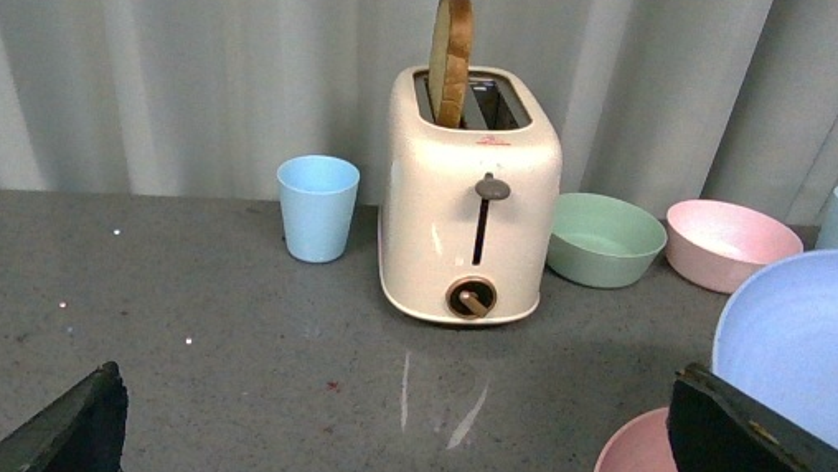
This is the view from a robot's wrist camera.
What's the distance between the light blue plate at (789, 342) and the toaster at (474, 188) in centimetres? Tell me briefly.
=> About 21.7 cm apart.
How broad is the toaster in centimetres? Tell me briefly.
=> About 13.1 cm.
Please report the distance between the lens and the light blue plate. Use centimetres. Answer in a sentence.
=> The camera is 34.6 cm from the light blue plate.
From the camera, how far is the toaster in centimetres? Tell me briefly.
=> 48.5 cm.
